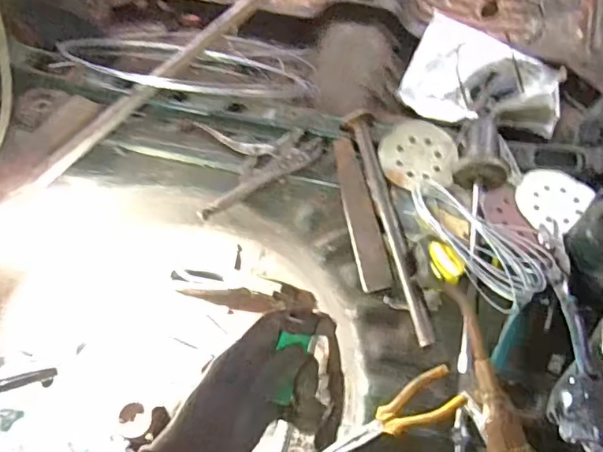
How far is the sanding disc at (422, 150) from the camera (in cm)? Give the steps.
Endpoints: (377, 154), (457, 154)
Real size ≈ 12.2 cm
Size in the image = 457 - 377 = 80 px
Focal length ≈ 550 px
Distance from the camera = focal length * real size / size in the image = 550 * 12.2 / 80 = 83.9 cm
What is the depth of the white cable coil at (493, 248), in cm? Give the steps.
Endpoints: (410, 191), (549, 283)
Real size ≈ 22.8 cm
Size in the image = sqrt((549 - 410)^2 + (283 - 191)^2) = 167 px
Distance from the camera = focal length * real size / size in the image = 550 * 22.8 / 167 = 75.1 cm
